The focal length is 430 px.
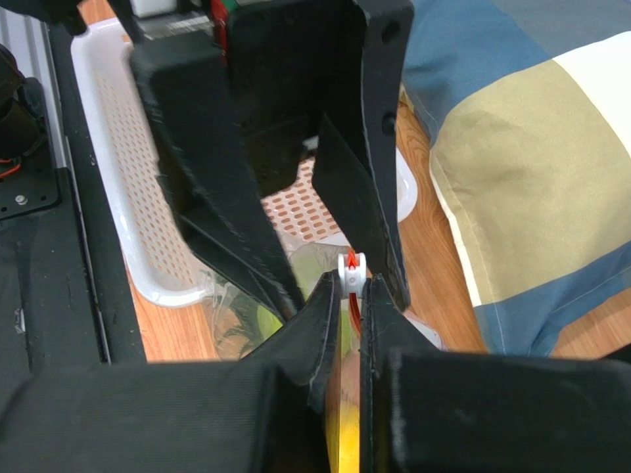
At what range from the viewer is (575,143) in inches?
14.24

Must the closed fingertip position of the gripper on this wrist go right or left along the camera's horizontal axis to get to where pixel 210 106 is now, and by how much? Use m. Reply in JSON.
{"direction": "left", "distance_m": 0.040}

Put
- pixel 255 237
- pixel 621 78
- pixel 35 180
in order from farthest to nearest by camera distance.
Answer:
1. pixel 35 180
2. pixel 621 78
3. pixel 255 237

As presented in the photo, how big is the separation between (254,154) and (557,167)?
0.309m

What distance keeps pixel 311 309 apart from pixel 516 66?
397mm

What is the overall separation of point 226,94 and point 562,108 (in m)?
0.370

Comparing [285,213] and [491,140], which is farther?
[285,213]

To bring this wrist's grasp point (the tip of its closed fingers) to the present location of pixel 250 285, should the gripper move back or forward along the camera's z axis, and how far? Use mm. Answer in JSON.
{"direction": "forward", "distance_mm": 28}

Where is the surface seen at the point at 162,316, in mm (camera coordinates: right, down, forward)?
(-157, 83, 452)

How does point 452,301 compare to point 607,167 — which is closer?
point 607,167

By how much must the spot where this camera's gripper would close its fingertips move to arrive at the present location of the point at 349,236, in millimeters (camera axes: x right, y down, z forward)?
(5, -17, 50)

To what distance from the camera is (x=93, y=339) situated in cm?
44.0

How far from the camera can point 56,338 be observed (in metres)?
0.440

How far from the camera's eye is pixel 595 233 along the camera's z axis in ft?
1.141

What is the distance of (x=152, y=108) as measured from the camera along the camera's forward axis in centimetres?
11.0

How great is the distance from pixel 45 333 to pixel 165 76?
1.416ft

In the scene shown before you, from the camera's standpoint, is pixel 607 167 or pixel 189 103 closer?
pixel 189 103

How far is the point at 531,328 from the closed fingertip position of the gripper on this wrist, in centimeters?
28.4

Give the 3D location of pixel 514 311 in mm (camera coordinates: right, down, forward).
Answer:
(183, 68, 374)

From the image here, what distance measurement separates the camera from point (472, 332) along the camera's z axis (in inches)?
17.42

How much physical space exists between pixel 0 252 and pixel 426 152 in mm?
500

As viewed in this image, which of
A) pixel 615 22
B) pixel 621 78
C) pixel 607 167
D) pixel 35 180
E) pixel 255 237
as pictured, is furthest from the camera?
pixel 35 180

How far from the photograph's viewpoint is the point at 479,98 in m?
0.403

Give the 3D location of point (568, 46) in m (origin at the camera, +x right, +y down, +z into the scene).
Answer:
(0.251, -0.188, 0.397)

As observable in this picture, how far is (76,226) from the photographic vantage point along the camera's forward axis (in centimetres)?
49.3

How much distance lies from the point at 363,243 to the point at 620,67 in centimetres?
37.7

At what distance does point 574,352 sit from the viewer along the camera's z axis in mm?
432
